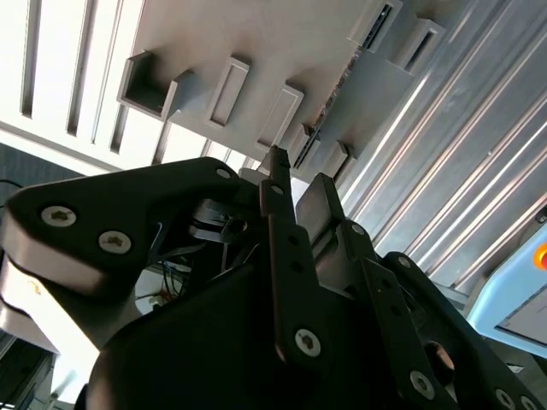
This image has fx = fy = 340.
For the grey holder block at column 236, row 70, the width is 1.7 centimetres.
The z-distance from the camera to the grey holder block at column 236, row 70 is 26.0 centimetres.
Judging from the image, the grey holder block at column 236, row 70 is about 5.7 centimetres long.
